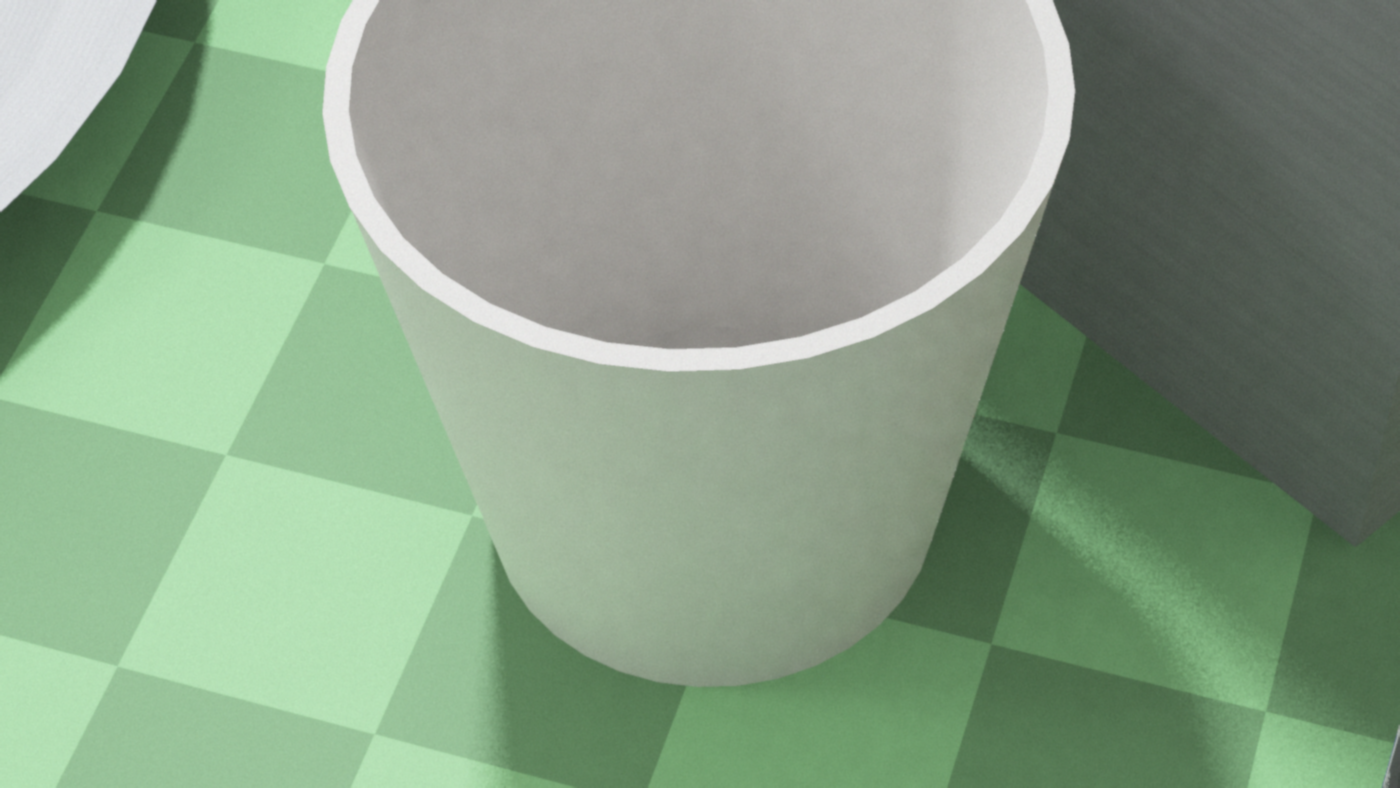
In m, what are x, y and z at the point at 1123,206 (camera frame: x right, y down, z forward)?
(0.058, -0.026, 0.417)

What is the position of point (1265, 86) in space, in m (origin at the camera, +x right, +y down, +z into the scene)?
(0.070, -0.038, 0.378)

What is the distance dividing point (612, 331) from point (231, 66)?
0.09 metres

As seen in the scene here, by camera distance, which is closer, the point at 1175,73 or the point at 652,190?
the point at 1175,73

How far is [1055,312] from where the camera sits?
0.45 meters

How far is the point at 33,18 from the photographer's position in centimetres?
47.1

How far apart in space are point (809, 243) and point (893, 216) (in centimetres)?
1.8

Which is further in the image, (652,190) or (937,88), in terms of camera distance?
(652,190)

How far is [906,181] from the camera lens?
0.41 meters

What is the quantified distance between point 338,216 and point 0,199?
0.167 ft

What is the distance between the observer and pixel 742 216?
427 mm

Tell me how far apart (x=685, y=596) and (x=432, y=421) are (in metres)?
0.07

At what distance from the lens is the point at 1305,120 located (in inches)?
14.79

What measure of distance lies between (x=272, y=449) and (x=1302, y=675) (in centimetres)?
14.7

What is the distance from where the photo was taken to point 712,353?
336 millimetres

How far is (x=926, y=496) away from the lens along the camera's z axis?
1.276ft

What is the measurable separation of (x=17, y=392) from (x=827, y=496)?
5.41 inches

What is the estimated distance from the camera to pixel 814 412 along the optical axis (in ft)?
1.14

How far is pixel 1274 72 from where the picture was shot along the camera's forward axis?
1.230ft

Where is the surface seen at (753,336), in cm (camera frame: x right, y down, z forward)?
(0.8, -0.8, 44.0)
